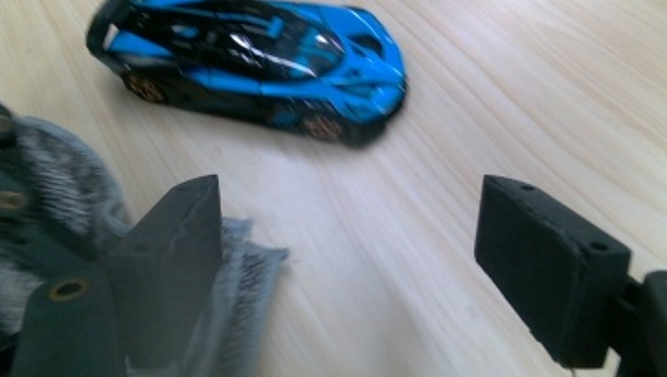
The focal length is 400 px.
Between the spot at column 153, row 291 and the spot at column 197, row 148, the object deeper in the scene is the spot at column 197, row 148.
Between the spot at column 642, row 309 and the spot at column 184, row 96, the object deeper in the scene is the spot at column 184, row 96.
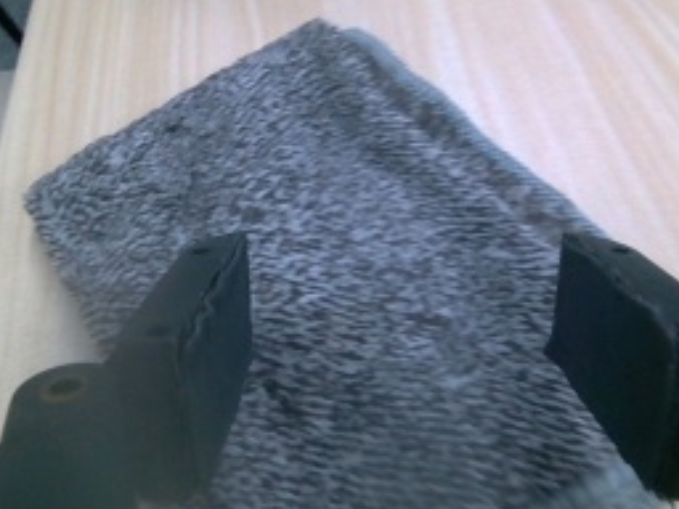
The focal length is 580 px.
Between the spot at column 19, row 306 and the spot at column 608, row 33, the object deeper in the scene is the spot at column 608, row 33.
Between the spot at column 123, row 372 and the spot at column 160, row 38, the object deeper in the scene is the spot at column 160, row 38.
